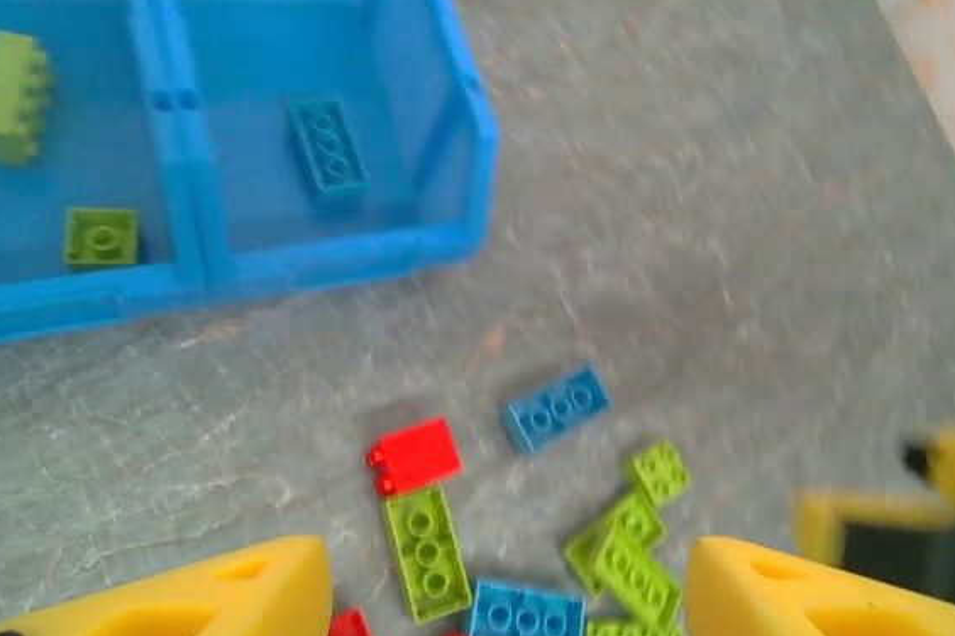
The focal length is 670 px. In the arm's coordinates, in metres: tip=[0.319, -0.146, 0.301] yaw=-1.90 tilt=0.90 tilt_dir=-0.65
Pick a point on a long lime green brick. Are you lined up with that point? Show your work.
Long lime green brick: at (417, 516)
Going straight down, the gripper lands at: (303, 585)
Gap right in the picture ≈ 0.054 m
Gap up in the picture ≈ 0.036 m
Picture right, in the arm's axes = (cos(yaw), sin(yaw)) = (cos(-1.90), sin(-1.90)) = (-0.323, -0.946)
Picture up, in the arm's axes = (-sin(yaw), cos(yaw)) = (0.946, -0.323)
Move = gap right × picture right + gap up × picture up = 0.054 × (-0.323, -0.946) + 0.036 × (0.946, -0.323) = (0.017, -0.063) m
Target = tip + move = (0.319, -0.146) + (0.017, -0.063) = (0.336, -0.209) m
Distance to move = √(0.017² + (-0.063)²) = 0.065 m
Lined up (within 0.02 m)? 0.065 ≥ 0.02, so no
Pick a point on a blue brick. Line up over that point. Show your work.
Blue brick: at (557, 410)
Going straight down, the gripper lands at: (303, 585)
Gap right in the picture ≈ 0.140 m
Gap up in the picture ≈ 0.102 m
Picture right, in the arm's axes = (cos(yaw), sin(yaw)) = (cos(-1.90), sin(-1.90)) = (-0.323, -0.946)
Picture up, in the arm's axes = (-sin(yaw), cos(yaw)) = (0.946, -0.323)
Move = gap right × picture right + gap up × picture up = 0.140 × (-0.323, -0.946) + 0.102 × (0.946, -0.323) = (0.051, -0.165) m
Target = tip + move = (0.319, -0.146) + (0.051, -0.165) = (0.370, -0.311) m
Distance to move = √(0.051² + (-0.165)²) = 0.173 m
Lined up to begin with (within 0.02 m)? 0.173 ≥ 0.02, so no
